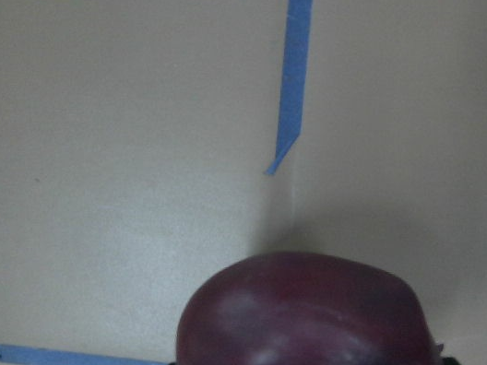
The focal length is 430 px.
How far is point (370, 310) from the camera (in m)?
0.138
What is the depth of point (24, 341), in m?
0.213
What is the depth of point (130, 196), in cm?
19.5
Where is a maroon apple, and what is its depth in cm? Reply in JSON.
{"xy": [301, 345], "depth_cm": 13.3}
